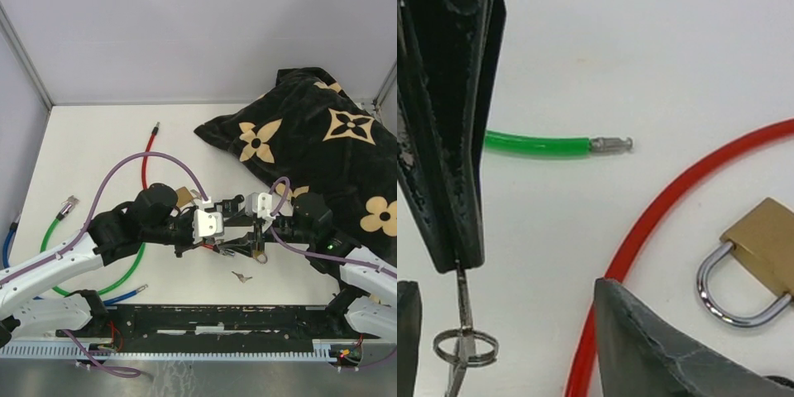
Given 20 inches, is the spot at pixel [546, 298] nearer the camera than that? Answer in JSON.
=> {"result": true}
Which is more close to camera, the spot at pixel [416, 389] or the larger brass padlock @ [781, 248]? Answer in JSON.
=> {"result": "spot at pixel [416, 389]"}
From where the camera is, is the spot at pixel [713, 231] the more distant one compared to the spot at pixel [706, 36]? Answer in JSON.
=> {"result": false}
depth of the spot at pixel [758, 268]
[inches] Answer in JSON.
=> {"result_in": 15.6}
